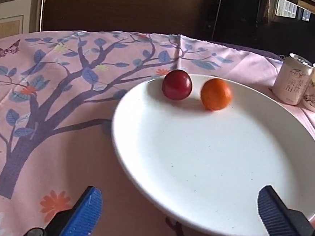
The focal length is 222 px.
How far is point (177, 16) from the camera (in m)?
1.012
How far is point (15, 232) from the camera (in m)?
0.135
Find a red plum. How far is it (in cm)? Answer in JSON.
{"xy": [177, 84], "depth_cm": 28.5}
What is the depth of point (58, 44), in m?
0.391
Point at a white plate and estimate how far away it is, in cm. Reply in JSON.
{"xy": [218, 166], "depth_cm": 23.7}
